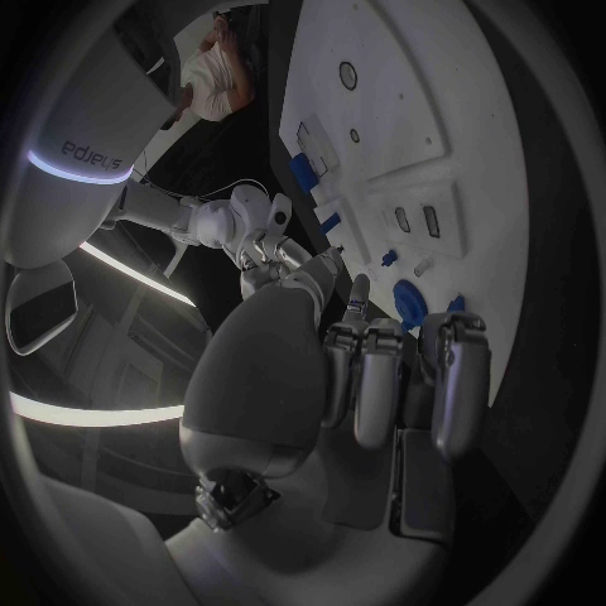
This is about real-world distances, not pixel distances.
[request] Between the spot at pixel (x=178, y=395) and the spot at pixel (x=352, y=268), what's the distance?
[reply] 86.6 inches
[request] farther from camera: the spot at pixel (x=433, y=144) or the spot at pixel (x=178, y=395)?
[reply] the spot at pixel (x=178, y=395)
[request] What's the additional depth of the spot at pixel (x=171, y=154) compared with the spot at pixel (x=352, y=268)?
[reply] 16.4 inches
[request] distance from camera to the spot at pixel (x=410, y=172)?
[reply] 4.5 inches
[request] Please report the distance between the lens and the spot at pixel (x=456, y=277).
[reply] 4.8 inches
[request] Depth to the spot at pixel (x=274, y=114), please.
[reply] 10.9 inches
[request] Please estimate how far the spot at pixel (x=410, y=172) lies from the spot at pixel (x=456, y=277).
[reply] 3.4 inches
